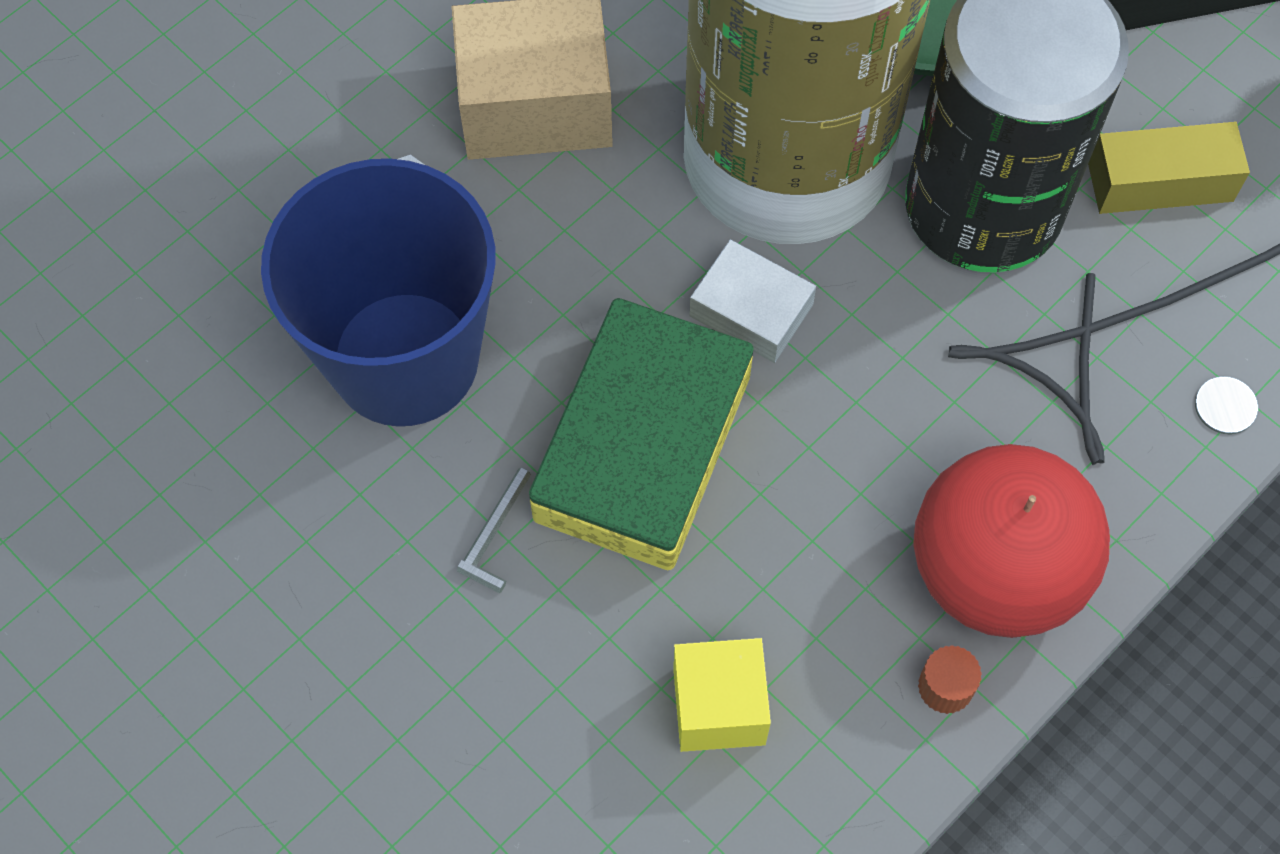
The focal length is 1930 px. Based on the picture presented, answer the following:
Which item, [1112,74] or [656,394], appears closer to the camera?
[1112,74]

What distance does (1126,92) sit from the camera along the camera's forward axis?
32.34 inches

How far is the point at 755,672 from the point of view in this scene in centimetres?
68.8

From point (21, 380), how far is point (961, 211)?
378 millimetres

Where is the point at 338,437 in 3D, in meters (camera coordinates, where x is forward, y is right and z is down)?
(0.759, -0.119, 0.004)

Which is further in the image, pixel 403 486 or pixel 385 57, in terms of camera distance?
pixel 385 57

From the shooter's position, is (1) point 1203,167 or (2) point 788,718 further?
(1) point 1203,167

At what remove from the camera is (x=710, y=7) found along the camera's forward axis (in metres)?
0.677

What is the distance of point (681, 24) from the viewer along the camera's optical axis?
2.742 ft

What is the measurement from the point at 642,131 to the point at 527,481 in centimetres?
16.5

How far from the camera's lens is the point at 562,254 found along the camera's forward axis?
31.14 inches

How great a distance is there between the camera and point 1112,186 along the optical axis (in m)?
0.777

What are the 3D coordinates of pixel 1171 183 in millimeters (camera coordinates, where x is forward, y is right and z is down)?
(780, 215, -99)

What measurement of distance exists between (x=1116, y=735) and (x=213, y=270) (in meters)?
0.970

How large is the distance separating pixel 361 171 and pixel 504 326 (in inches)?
3.84

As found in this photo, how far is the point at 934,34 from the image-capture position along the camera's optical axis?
2.718 feet

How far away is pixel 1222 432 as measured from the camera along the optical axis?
0.757m
